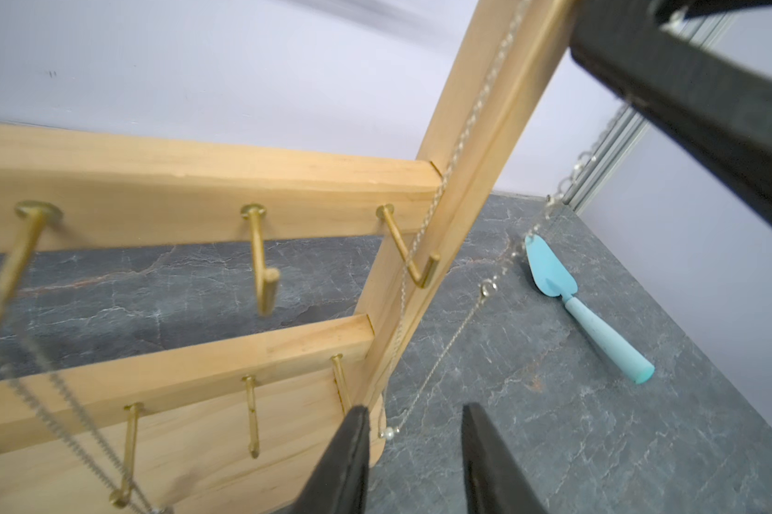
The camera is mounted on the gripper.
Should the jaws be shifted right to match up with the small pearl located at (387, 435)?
nope
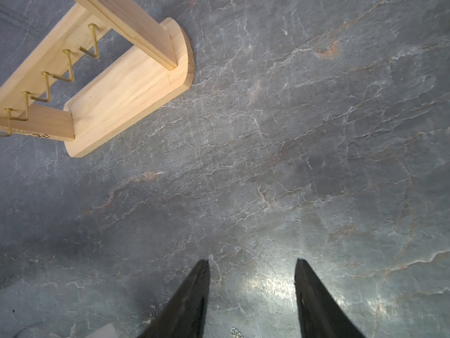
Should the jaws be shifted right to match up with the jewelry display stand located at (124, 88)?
nope
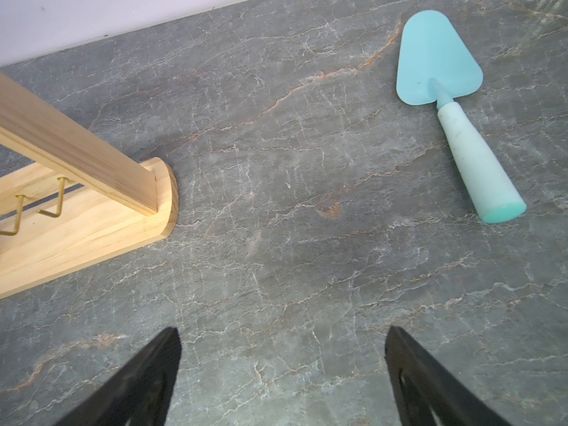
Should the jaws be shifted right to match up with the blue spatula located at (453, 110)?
yep
